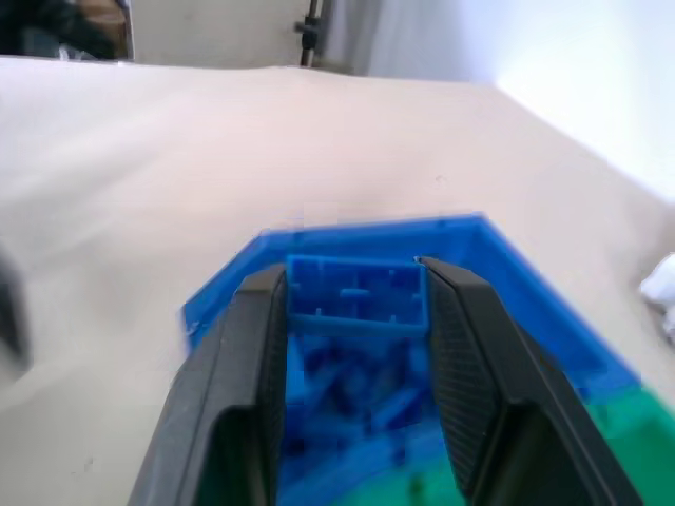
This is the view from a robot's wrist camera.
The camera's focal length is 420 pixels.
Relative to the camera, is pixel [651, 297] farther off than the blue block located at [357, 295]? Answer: yes
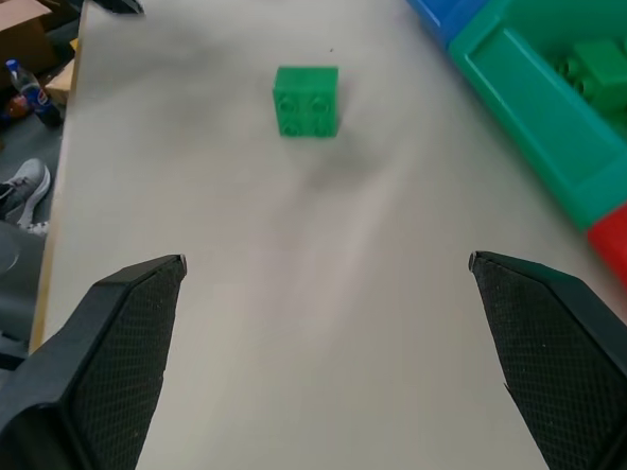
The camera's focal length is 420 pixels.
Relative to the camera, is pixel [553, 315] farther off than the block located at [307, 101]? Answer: no
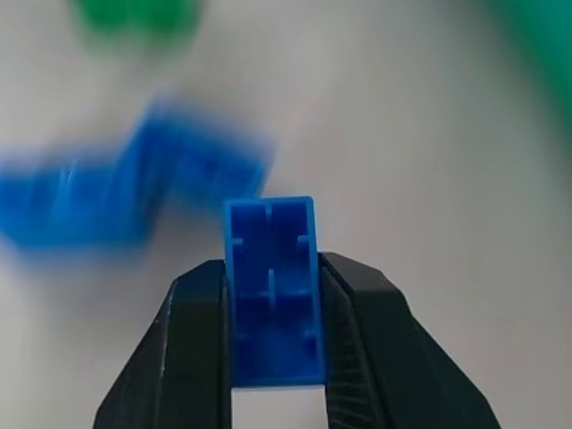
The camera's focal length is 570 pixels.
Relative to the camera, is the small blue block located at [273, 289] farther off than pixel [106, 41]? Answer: no
